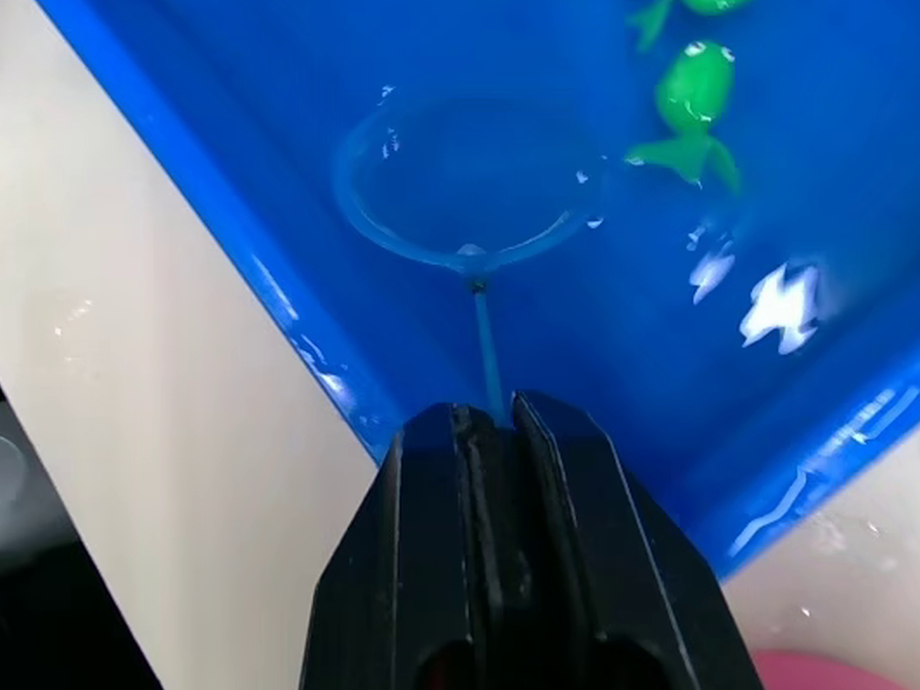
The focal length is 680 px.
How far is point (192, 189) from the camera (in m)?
0.133
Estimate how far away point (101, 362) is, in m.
0.250
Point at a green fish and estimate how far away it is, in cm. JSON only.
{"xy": [690, 94], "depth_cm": 17.5}
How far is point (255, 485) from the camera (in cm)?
22.3
